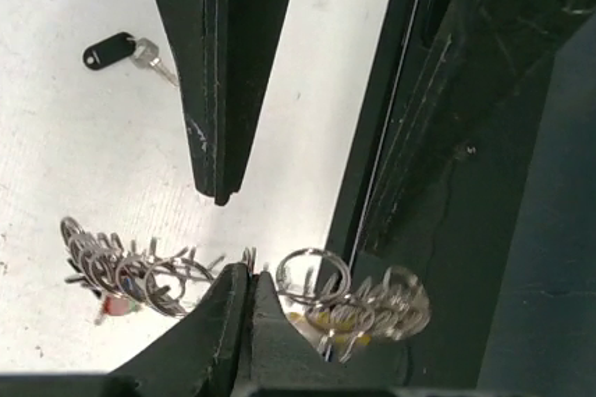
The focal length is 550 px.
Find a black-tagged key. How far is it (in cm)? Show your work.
Position in the image: (119, 48)
Endpoints: (84, 63), (134, 39)
Size in pixels = √((134 − 84)² + (63 − 39)²) = 55 px
True size ≈ 4.9 cm
Distance from the camera = focal length × true size / size in pixels = 550 × 4.9 / 55 = 49.0 cm
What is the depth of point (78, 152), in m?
0.48
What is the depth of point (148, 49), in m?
0.48
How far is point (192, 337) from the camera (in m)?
0.10
